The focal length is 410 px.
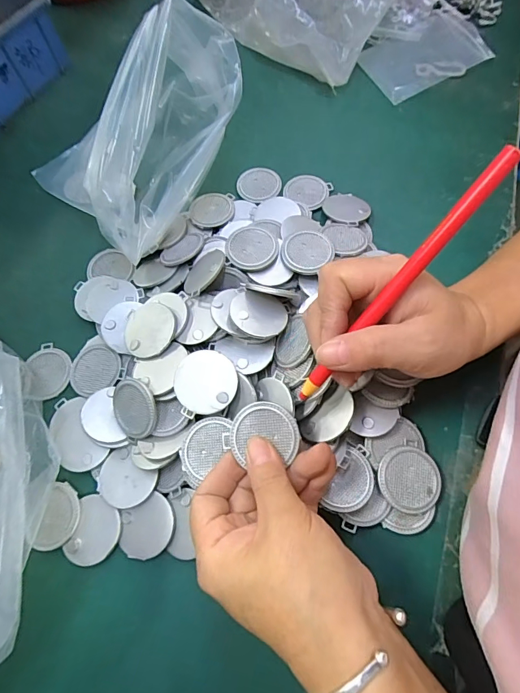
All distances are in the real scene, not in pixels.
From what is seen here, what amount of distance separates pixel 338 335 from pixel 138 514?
7.12 inches

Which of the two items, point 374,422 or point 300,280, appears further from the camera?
point 300,280

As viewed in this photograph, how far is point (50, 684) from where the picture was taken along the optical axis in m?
0.264

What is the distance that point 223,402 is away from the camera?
27.0cm

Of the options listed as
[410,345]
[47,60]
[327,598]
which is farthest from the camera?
[47,60]

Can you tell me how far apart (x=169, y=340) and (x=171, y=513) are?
11.4cm

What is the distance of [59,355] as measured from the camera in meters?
0.328

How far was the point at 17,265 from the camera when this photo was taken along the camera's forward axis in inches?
14.39

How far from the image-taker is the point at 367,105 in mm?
403

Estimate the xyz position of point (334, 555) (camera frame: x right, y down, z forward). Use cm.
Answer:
(3.4, 9.4, 19.8)

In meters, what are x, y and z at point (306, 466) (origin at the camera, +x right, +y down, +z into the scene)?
(0.026, 0.066, 0.239)

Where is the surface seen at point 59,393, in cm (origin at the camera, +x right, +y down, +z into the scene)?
(-15.2, 3.4, 31.8)

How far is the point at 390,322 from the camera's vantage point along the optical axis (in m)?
0.220

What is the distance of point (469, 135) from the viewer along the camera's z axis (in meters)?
0.379

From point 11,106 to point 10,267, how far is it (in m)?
0.191

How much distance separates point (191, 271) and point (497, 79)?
36.9cm

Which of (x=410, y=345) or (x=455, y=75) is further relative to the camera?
(x=455, y=75)

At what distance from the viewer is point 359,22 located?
0.395 meters

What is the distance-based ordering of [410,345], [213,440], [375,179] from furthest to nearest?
[375,179], [213,440], [410,345]

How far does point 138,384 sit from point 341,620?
17.4cm

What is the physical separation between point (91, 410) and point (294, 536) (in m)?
0.172

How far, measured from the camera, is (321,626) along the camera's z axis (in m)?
0.183

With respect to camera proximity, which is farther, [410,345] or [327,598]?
[410,345]
